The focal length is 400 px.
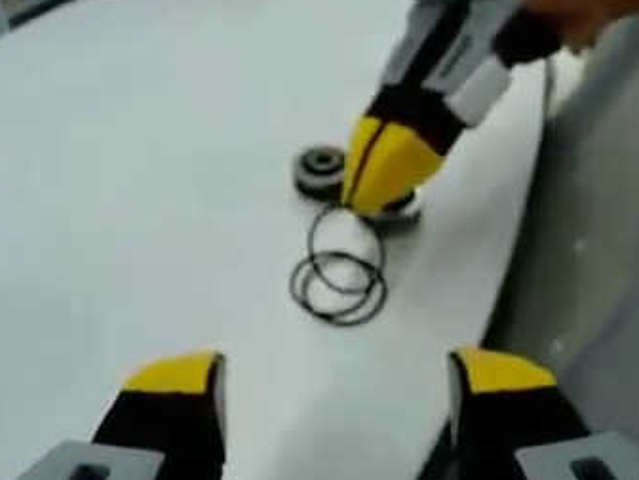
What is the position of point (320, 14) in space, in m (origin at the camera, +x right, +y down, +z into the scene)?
(0.001, -0.331, 0.532)

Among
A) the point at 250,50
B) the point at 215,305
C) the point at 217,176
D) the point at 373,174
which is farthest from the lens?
the point at 250,50

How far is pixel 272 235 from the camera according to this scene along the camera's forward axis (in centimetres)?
24.8

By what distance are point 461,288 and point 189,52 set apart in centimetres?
44.1

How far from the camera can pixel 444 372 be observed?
18.3 cm

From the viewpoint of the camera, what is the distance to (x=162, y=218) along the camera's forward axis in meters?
0.26

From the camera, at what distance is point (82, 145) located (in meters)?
0.33

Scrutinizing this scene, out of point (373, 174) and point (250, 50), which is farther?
point (250, 50)

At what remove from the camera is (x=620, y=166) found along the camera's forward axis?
0.22 metres

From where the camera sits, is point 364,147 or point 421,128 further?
point 364,147

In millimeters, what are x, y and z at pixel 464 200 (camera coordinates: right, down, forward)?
(97, -24, 258)

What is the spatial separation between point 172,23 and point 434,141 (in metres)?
0.57

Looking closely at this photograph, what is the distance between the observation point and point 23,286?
0.727ft

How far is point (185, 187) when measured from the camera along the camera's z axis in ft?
0.93

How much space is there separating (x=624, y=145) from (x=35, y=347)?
0.41 meters

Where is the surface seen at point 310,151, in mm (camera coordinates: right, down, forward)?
(-6, -59, 268)

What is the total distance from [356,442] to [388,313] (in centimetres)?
7.1

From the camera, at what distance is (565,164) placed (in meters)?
0.29

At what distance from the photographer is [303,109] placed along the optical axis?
345mm

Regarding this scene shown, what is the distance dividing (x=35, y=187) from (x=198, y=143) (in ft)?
0.52

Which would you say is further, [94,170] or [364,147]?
[94,170]

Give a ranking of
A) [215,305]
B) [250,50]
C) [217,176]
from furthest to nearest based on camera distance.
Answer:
[250,50] → [217,176] → [215,305]

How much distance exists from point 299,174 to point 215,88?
19.4 cm
